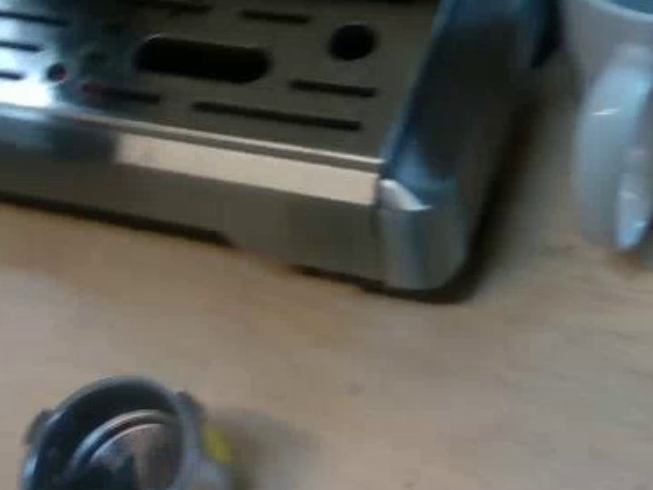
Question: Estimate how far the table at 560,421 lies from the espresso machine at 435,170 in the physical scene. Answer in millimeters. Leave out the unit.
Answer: 95

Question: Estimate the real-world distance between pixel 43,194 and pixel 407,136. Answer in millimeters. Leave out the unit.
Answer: 157

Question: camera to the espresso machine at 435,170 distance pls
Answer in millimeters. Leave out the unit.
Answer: 368

